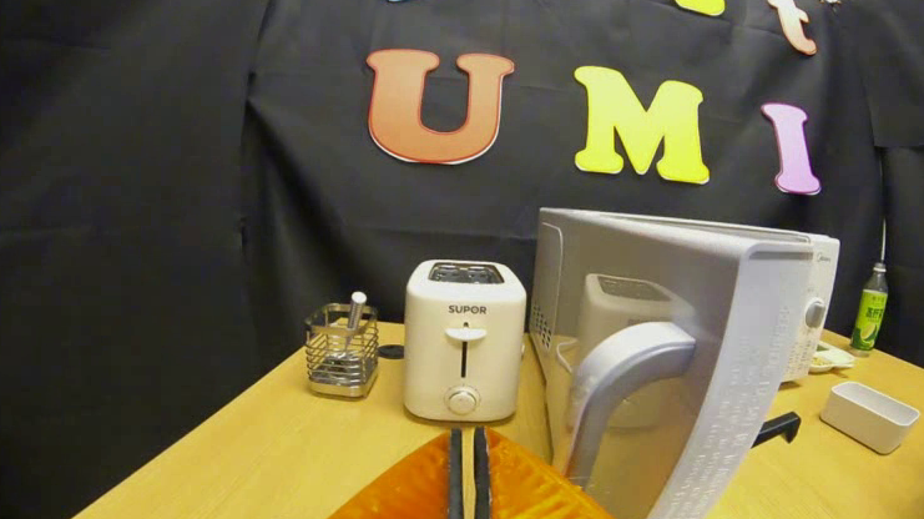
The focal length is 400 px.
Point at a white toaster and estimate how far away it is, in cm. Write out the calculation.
Position in the image: (465, 295)
Edge pixels: (406, 338), (523, 343)
Apparent span = sqrt((523 - 406)^2 + (343 - 338)^2) = 117 px
Real span: about 11.5 cm
Depth = focal length * real span / apparent span = 400 * 11.5 / 117 = 39.3 cm
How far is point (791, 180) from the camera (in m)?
0.77
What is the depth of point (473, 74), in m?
0.75
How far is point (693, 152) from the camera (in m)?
0.80
